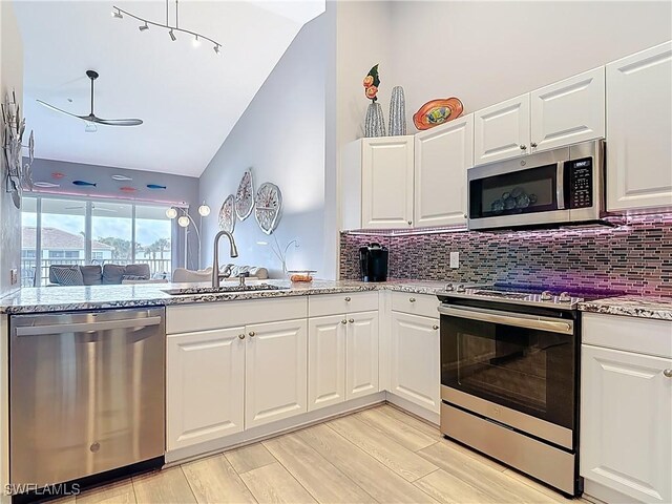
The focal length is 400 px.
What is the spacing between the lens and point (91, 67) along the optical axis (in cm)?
530

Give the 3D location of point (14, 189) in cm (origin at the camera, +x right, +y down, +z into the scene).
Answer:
(-171, -33, 210)

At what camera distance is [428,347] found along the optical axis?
2.46 m

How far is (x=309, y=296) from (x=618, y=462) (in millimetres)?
1654

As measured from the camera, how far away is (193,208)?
9086mm

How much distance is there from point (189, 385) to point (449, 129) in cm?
222

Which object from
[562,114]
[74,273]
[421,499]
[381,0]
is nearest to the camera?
[421,499]

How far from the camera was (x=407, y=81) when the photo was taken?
3.44 meters

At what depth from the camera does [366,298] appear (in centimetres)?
269

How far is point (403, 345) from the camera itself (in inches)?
104

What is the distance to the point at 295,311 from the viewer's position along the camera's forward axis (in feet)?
7.75

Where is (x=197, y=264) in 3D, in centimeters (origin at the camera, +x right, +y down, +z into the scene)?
(-316, 28, 906)

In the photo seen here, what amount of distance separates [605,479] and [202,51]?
5.94 m

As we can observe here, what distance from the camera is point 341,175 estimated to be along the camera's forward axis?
3.18 metres

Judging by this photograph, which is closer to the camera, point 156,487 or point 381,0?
point 156,487

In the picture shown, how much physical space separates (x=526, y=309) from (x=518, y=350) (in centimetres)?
22

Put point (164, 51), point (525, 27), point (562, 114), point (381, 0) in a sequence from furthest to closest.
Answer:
point (164, 51) → point (381, 0) → point (525, 27) → point (562, 114)

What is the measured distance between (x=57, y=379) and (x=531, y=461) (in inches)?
85.8

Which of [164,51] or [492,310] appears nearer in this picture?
[492,310]

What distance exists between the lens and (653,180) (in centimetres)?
174

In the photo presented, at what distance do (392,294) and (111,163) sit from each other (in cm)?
753

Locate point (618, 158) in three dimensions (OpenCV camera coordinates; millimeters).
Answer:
(1324, -440, 1853)

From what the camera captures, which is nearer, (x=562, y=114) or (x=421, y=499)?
(x=421, y=499)
